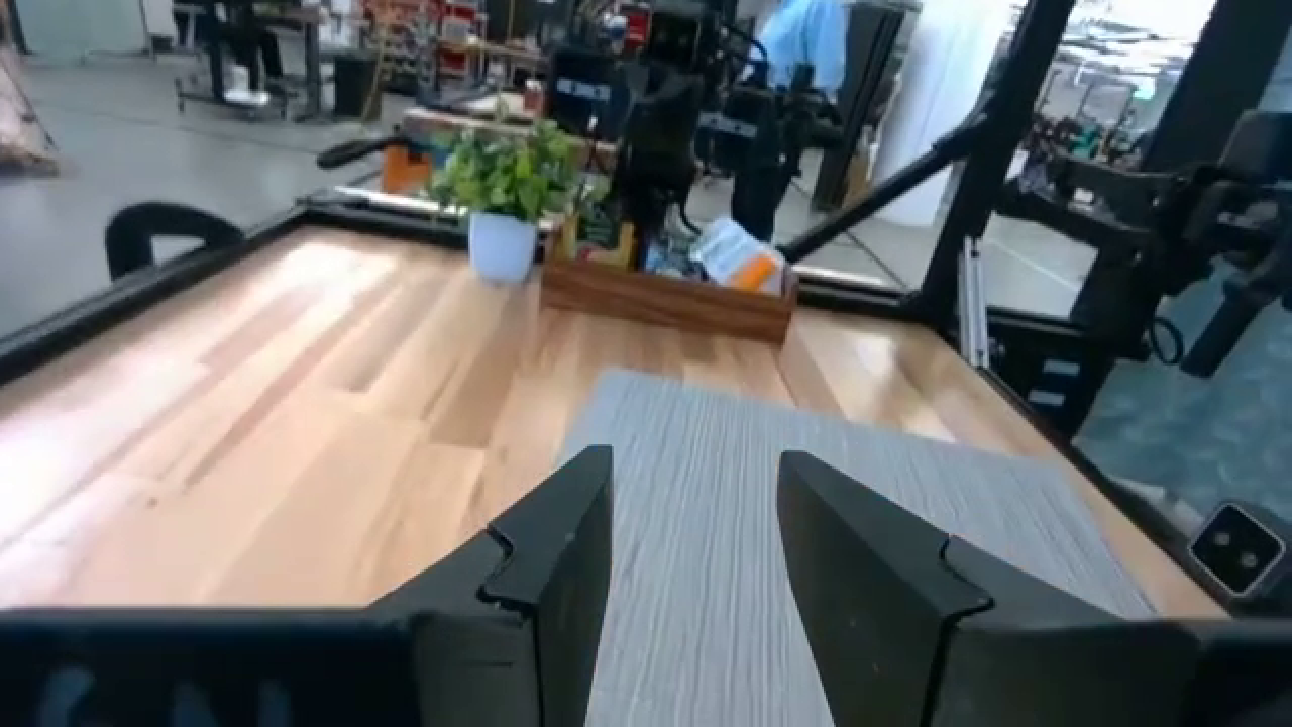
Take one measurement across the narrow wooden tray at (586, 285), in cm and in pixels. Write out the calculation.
Real span: about 24.0 cm
Edges: (542, 292), (791, 310)
Span in the image = sqrt((791 - 542)^2 + (310 - 292)^2) = 250 px
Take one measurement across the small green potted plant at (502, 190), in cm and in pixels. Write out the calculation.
Real span: about 10.1 cm
Edges: (449, 159), (543, 215)
Span in the image = sqrt((543 - 449)^2 + (215 - 159)^2) = 109 px
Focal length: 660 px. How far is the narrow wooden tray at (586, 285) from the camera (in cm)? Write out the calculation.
Distance from the camera = focal length * real span / span in the image = 660 * 24.0 / 250 = 63.4 cm
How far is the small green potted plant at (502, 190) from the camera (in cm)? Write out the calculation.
Distance from the camera = focal length * real span / span in the image = 660 * 10.1 / 109 = 61.2 cm
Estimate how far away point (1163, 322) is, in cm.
78.9
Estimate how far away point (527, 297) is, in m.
0.637
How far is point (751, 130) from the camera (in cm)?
55.3
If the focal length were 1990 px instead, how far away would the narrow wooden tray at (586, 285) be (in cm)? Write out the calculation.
Distance from the camera = focal length * real span / span in the image = 1990 * 24.0 / 250 = 191.0 cm
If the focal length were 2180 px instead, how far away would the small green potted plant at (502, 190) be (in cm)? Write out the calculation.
Distance from the camera = focal length * real span / span in the image = 2180 * 10.1 / 109 = 202.0 cm
